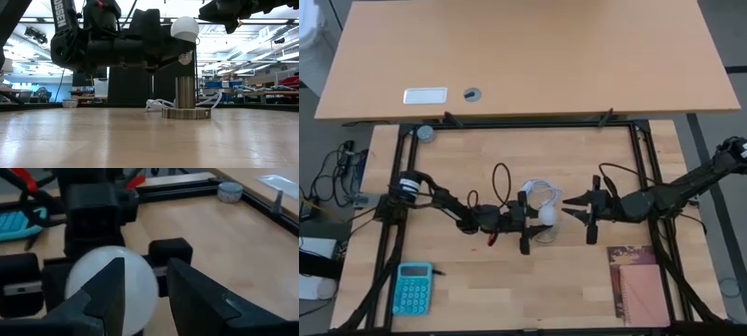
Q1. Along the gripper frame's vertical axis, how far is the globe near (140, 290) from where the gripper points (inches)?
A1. 1.1 inches down

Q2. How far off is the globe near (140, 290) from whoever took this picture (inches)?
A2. 5.6 inches

